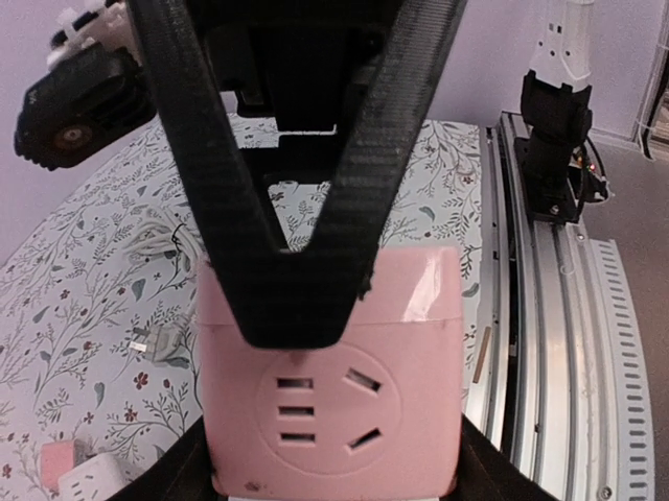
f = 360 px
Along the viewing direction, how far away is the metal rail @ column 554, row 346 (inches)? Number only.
10.3
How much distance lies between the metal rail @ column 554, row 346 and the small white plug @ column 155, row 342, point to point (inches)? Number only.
13.9
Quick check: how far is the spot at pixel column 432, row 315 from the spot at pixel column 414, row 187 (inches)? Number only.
15.4
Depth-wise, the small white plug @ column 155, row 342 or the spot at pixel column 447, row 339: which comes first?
spot at pixel column 447, row 339
